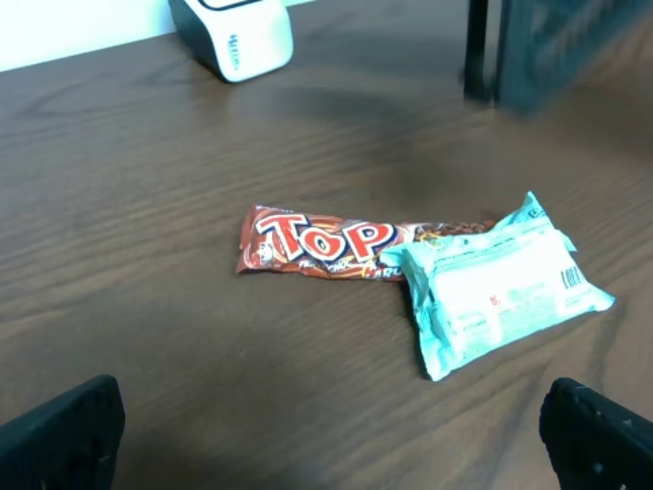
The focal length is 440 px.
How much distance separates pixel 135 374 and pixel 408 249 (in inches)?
6.52

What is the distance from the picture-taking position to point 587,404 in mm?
78

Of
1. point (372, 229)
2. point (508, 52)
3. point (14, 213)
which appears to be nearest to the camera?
point (508, 52)

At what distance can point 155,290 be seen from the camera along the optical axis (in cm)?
27.4

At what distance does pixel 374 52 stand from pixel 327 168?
8.67 inches

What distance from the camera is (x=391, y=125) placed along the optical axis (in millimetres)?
402

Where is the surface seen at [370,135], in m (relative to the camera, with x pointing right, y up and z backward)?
(0.039, 0.097, -0.391)

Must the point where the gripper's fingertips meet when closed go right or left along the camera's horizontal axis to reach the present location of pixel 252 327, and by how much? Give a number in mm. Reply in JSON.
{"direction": "left", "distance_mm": 43}

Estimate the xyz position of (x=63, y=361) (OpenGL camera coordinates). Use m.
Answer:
(-0.144, -0.064, -0.241)

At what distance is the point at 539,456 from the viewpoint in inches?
8.36

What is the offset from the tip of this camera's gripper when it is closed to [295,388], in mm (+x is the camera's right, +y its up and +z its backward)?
(-16, -42, -138)

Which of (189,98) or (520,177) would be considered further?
(189,98)

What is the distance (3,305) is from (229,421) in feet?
0.527

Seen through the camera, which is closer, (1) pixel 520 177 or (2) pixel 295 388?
(2) pixel 295 388

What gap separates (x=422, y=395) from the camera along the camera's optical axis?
0.762 feet

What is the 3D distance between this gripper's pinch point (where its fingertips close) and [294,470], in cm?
13.3

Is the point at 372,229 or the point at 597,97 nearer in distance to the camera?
the point at 372,229

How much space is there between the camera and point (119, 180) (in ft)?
1.125

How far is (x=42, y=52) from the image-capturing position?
1.552 feet

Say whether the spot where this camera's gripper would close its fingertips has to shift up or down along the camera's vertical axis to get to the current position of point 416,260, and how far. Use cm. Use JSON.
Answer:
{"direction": "up", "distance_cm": 2.5}

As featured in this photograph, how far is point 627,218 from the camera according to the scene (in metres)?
0.326

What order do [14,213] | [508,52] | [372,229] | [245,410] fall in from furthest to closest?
[14,213], [372,229], [245,410], [508,52]

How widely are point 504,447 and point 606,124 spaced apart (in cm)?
33.9

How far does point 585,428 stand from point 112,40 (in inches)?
22.77

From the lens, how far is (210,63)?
0.448 m

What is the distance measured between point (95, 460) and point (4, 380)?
18.7 cm

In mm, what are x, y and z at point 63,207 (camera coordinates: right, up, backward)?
(-192, 27, -322)
